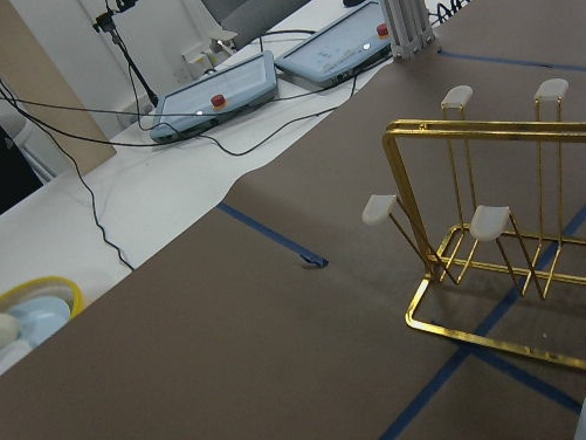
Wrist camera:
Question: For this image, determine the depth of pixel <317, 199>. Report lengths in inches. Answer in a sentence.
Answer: Pixel <317, 199> appears at a camera distance of 25.6 inches.

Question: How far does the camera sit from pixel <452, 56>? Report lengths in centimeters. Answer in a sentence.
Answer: The camera is separated from pixel <452, 56> by 78.5 centimeters.

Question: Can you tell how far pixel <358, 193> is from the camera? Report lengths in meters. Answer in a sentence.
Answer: Pixel <358, 193> is at a depth of 0.629 meters.

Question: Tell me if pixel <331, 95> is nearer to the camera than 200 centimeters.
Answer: yes

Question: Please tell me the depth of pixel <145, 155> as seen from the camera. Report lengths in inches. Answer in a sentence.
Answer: Pixel <145, 155> lies at roughly 46.1 inches from the camera.

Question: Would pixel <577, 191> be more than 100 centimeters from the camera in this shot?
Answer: no

